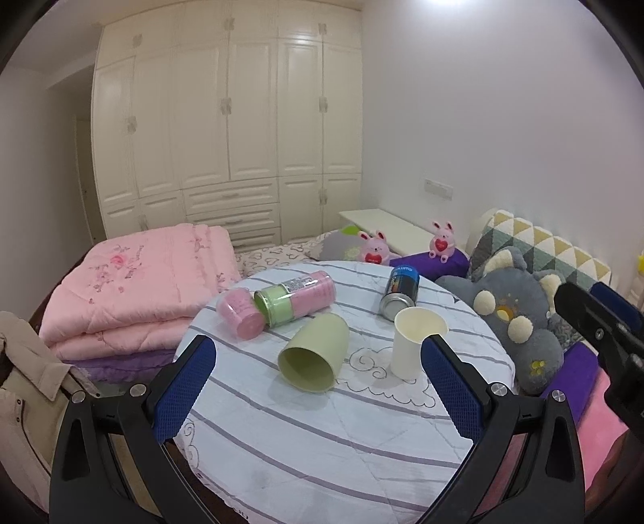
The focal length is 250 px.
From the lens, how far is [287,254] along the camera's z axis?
1643mm

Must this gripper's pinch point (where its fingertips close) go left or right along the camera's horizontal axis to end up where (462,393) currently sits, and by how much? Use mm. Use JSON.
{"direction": "right", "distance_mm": 53}

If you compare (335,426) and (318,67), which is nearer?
(335,426)

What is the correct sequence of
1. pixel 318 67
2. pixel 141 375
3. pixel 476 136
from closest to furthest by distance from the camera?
pixel 141 375 < pixel 476 136 < pixel 318 67

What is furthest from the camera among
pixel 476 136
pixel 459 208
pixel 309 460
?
pixel 459 208

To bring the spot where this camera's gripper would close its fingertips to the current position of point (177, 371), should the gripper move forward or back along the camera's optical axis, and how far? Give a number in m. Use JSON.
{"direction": "back", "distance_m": 0.054}

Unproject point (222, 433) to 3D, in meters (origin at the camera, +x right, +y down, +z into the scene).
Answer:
(-0.111, 0.199, 0.229)

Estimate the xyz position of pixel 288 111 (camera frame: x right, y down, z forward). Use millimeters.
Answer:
(-227, -1242, 1729)

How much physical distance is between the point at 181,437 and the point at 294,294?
0.280 metres

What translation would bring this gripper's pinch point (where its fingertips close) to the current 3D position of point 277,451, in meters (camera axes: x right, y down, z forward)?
(-0.043, 0.171, 0.085)

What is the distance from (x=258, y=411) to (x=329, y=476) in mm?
121

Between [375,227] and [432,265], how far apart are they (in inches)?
28.57

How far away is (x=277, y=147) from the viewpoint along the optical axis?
1.834m

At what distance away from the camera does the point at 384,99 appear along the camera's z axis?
1.616 m

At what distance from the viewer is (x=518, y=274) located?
671mm

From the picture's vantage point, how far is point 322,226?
2.282 m

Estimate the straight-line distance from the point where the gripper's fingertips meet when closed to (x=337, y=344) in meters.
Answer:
0.193

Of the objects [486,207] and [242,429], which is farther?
[486,207]

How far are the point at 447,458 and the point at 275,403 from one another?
8.88 inches

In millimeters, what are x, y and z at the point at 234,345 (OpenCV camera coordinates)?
(-132, 128, 368)

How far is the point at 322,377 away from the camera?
1.036ft

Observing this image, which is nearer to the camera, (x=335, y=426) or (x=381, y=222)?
(x=335, y=426)

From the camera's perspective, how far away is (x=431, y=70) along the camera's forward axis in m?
1.093

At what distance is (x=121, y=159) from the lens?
54.08 inches

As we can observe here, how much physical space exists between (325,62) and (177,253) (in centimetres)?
190.9

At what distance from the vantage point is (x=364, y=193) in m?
2.218

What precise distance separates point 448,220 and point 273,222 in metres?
1.401
